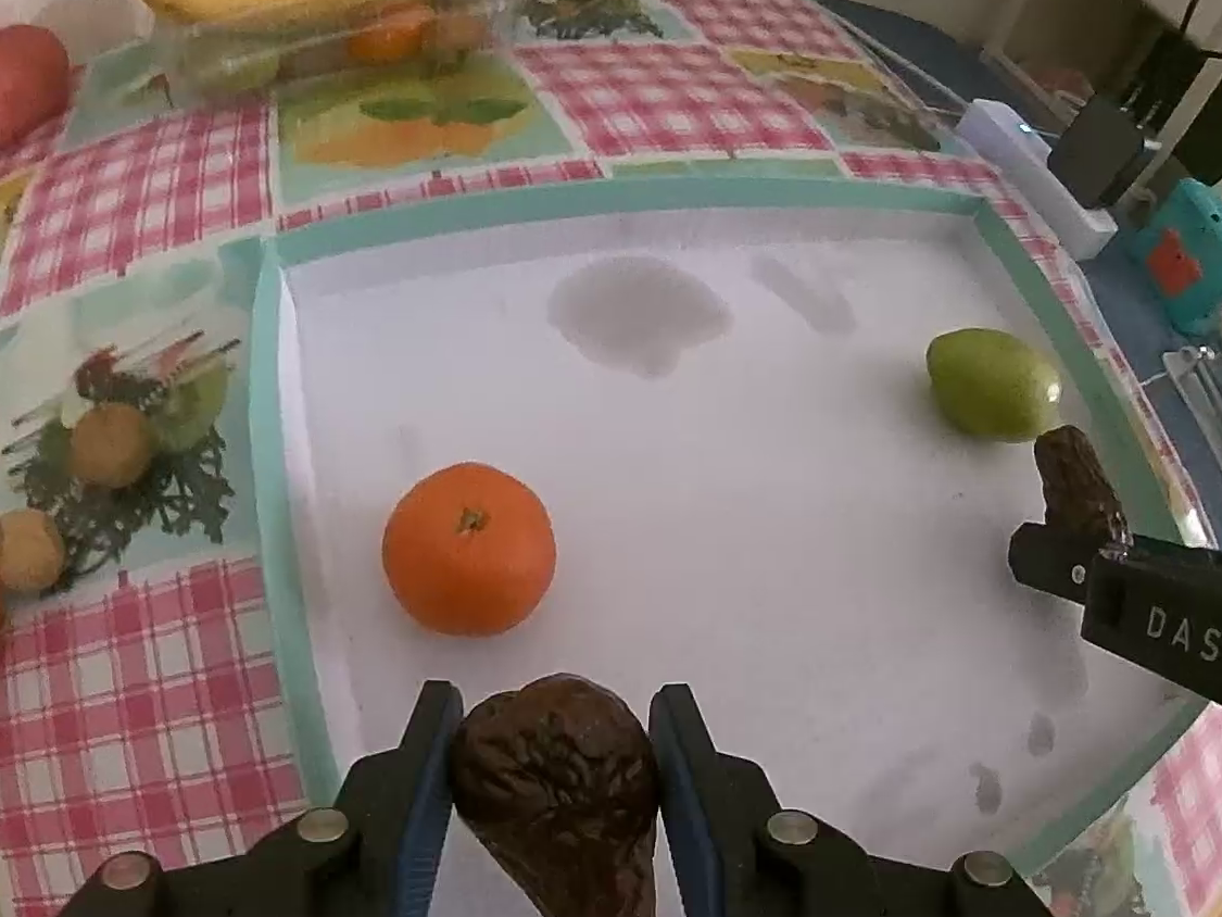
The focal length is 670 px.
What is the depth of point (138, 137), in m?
0.232
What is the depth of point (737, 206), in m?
0.208
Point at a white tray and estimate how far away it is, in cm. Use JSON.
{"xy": [754, 455], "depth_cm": 18.7}
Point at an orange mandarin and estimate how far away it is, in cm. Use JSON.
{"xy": [468, 547], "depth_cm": 13.6}
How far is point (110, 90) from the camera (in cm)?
25.4
